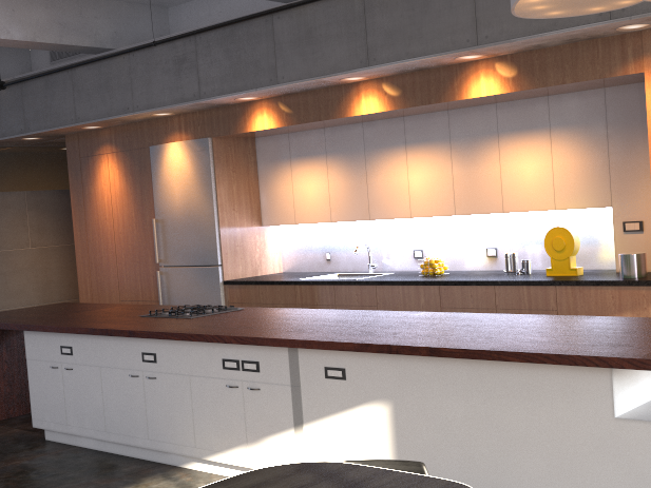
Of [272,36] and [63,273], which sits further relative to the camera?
[63,273]

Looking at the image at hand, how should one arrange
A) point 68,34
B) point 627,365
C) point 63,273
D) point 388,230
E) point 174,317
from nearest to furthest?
point 627,365, point 174,317, point 388,230, point 68,34, point 63,273

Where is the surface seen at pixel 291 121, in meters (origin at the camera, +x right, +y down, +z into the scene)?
(-0.30, -1.09, 8.39)

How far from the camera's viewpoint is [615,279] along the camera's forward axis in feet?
20.8

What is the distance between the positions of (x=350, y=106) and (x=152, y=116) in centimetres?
253

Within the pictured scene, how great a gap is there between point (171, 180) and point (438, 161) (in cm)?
296

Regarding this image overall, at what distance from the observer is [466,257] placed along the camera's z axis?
8124 millimetres

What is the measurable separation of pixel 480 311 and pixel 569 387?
9.43ft

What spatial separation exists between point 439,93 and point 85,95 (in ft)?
13.5

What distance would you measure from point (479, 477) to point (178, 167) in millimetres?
5619

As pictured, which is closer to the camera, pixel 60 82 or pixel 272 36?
pixel 272 36

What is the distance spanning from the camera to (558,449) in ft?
14.2

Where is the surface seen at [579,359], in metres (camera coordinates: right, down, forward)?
(1.13, 0.52, 4.07)

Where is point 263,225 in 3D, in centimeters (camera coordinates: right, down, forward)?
(-62, -19, 956)

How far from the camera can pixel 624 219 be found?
6.81 meters

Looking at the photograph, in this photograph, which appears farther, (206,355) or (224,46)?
(224,46)

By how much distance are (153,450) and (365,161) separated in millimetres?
3279

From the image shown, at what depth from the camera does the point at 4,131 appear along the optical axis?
10.9 metres

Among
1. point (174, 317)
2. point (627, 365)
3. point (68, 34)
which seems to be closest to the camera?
point (627, 365)

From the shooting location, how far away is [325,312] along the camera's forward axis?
21.4 feet

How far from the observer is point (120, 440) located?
6844 mm

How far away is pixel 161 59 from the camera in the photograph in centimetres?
879

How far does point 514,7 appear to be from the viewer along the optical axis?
4755mm
